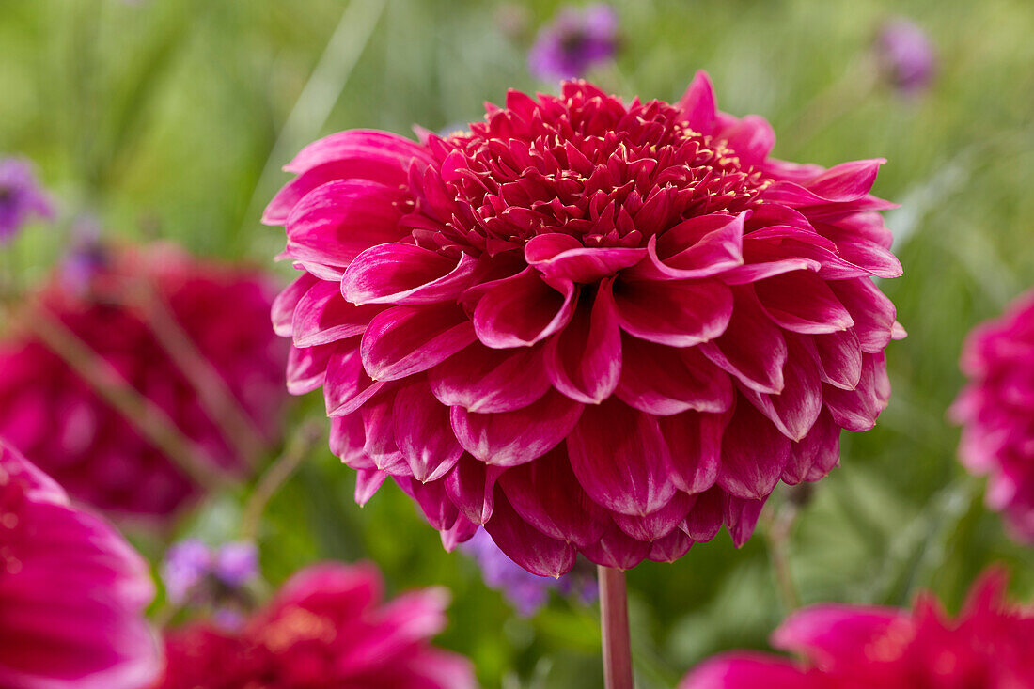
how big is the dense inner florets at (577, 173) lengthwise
5.4 cm
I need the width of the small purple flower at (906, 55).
2.0 cm
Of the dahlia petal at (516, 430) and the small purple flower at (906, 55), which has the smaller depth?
The dahlia petal
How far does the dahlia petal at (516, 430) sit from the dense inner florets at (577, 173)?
4.7 cm
